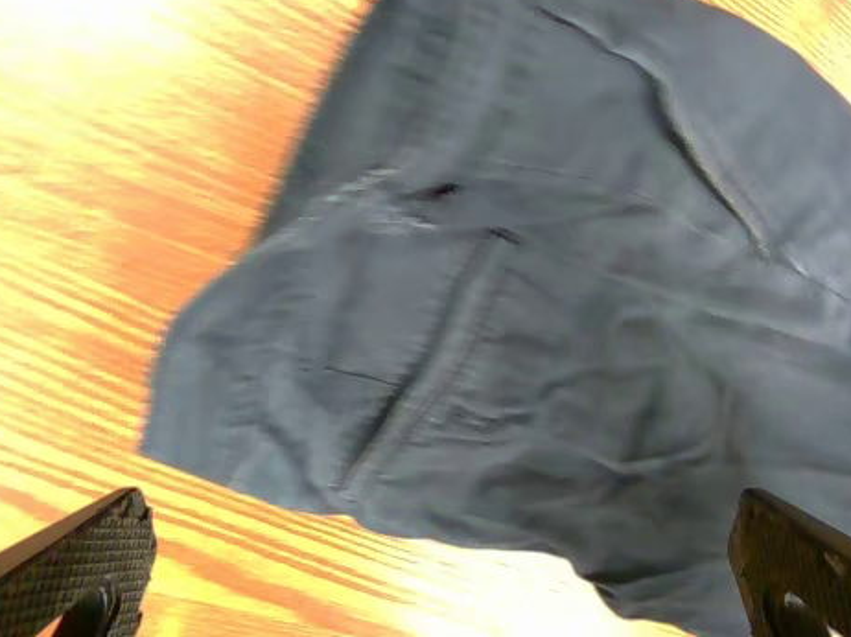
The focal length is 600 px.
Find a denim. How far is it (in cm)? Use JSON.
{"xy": [612, 297], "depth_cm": 25.4}
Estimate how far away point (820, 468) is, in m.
0.325
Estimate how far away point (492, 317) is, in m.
0.249
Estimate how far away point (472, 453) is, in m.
0.281
